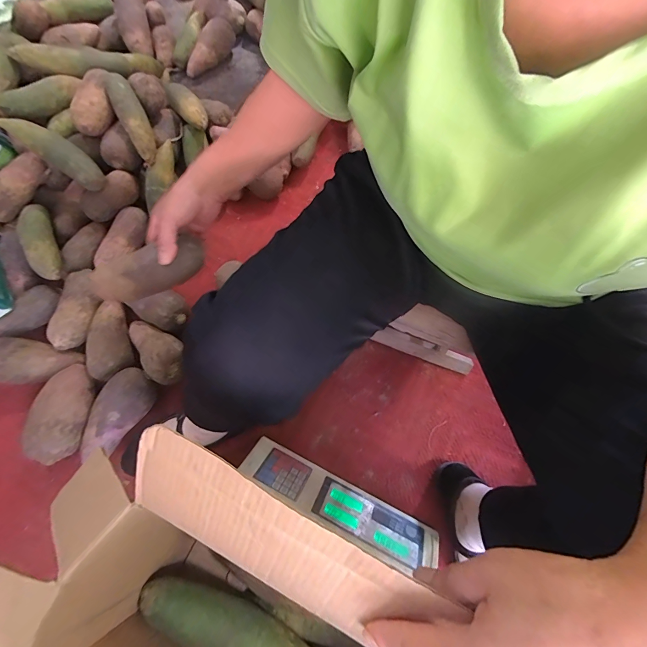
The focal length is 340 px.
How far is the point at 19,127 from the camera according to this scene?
655mm

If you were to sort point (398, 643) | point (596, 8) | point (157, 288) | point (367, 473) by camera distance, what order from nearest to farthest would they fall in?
point (596, 8)
point (398, 643)
point (157, 288)
point (367, 473)

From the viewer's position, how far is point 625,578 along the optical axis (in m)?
0.150

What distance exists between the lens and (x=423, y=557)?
0.520 m

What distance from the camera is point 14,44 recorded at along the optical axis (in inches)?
28.49

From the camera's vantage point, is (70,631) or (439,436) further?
(439,436)

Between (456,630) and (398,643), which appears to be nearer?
(456,630)

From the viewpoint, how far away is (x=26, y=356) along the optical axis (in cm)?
62.6

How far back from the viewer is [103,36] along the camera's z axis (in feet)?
3.145

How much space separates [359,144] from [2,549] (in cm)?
105.3

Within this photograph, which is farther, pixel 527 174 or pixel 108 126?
pixel 108 126

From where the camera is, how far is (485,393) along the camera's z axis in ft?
2.222

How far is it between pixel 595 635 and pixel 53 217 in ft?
3.202

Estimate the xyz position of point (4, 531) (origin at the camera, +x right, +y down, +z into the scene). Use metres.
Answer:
(-0.536, 0.350, 0.579)

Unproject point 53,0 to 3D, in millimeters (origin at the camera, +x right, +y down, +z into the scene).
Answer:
(-708, -847, 904)

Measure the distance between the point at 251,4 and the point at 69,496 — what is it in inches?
51.88

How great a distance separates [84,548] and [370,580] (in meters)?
0.210

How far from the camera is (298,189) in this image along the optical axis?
2.780 ft

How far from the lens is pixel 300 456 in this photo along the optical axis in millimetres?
610

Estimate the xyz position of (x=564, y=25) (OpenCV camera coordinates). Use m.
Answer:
(0.111, -0.137, 0.158)

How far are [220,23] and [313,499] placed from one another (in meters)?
1.243

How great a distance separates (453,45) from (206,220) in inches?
14.47

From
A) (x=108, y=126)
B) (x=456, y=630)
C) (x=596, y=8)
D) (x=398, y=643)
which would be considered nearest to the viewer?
(x=596, y=8)
